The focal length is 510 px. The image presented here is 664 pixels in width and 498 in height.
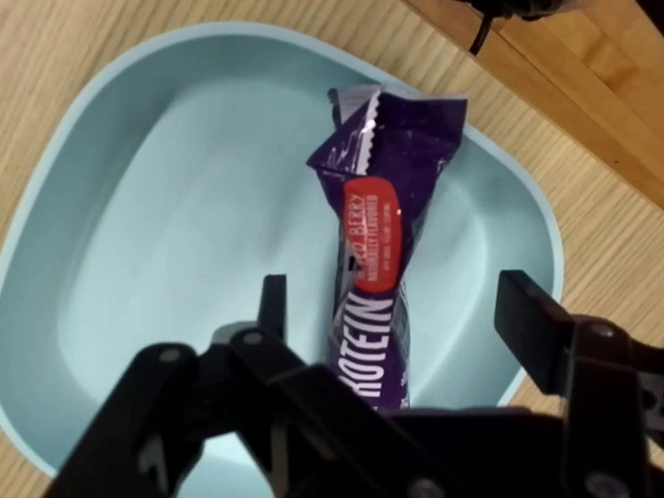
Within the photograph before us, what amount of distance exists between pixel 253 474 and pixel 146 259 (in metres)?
0.111

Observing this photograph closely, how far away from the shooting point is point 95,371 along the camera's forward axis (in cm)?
20.3

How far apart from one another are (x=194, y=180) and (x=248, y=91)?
0.038 meters

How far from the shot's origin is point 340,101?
6.32 inches

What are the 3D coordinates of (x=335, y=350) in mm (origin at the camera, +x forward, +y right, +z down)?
(185, 1, 37)

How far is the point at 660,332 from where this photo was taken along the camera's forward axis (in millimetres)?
244

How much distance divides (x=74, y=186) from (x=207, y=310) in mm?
70

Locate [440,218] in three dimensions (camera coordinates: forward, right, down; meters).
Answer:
(0.208, 0.043, -0.012)

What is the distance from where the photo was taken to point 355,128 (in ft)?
0.516

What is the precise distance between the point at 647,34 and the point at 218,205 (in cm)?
110.4

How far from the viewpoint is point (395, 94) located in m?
0.155

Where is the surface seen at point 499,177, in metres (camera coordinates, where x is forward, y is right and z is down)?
(0.192, 0.062, -0.026)

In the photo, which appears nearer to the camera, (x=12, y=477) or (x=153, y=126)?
(x=153, y=126)

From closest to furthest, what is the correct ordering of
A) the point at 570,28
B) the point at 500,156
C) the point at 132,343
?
the point at 500,156, the point at 132,343, the point at 570,28

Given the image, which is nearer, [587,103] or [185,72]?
[185,72]

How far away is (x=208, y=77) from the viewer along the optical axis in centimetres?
17.7

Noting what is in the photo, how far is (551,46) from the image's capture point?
3.255ft

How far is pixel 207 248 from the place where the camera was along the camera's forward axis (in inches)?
7.78

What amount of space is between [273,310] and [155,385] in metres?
0.042

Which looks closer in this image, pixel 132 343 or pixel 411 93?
pixel 411 93

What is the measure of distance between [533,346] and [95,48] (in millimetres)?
169

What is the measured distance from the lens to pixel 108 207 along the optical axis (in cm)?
18.6

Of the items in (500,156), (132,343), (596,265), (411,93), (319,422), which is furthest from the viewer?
(596,265)
